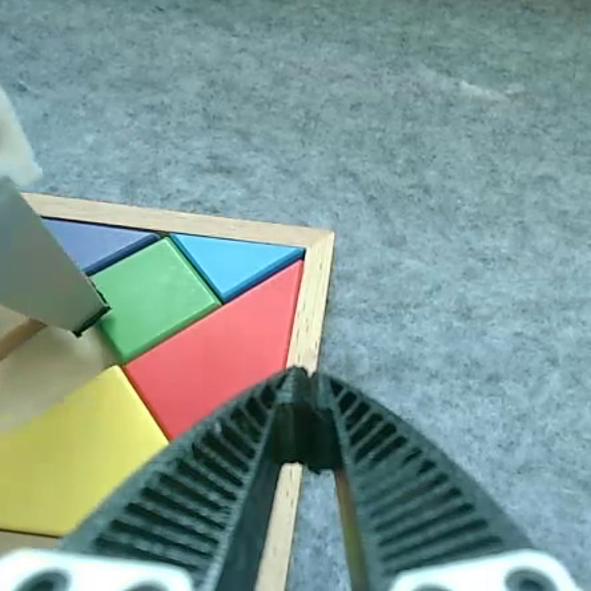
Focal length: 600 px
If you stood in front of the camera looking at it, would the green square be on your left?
no
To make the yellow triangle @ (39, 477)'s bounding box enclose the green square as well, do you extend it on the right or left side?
right
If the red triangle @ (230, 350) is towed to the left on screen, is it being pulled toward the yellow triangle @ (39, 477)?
yes
